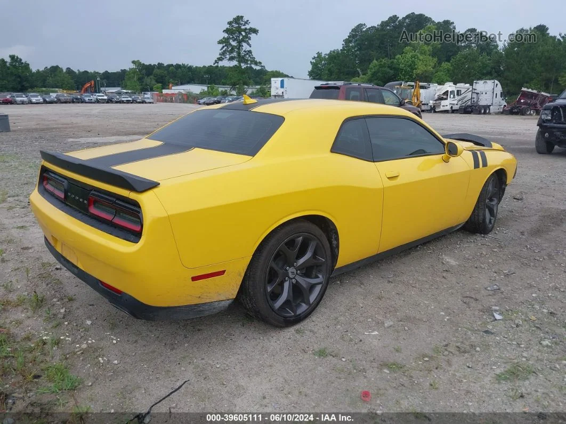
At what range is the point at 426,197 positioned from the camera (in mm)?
3758

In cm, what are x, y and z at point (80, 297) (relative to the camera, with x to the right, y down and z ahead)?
(-154, 65, 336)

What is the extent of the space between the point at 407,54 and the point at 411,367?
73.2 metres

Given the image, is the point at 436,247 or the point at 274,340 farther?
the point at 436,247

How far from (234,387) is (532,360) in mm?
1795

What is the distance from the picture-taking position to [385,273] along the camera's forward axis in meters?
3.89

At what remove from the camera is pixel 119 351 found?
2748 millimetres

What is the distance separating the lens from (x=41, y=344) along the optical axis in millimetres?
2766

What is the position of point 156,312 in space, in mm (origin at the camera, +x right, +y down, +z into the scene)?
(-701, 557, 2455)

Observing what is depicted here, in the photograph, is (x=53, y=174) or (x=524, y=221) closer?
(x=53, y=174)

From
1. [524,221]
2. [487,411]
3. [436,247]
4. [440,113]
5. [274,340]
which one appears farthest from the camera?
[440,113]

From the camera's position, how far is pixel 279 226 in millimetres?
2791

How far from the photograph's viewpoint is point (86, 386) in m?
2.41

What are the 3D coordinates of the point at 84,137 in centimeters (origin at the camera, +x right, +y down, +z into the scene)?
(-623, -234, 1387)

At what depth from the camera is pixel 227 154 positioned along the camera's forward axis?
2.90 metres

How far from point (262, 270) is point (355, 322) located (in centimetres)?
86

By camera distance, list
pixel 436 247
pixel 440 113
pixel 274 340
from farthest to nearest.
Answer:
pixel 440 113, pixel 436 247, pixel 274 340

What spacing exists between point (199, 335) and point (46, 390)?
36.5 inches

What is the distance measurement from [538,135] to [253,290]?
418 inches

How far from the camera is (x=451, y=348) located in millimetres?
2809

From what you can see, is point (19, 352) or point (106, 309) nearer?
point (19, 352)

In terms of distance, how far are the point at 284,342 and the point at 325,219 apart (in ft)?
2.85

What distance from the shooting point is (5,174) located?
7703 millimetres
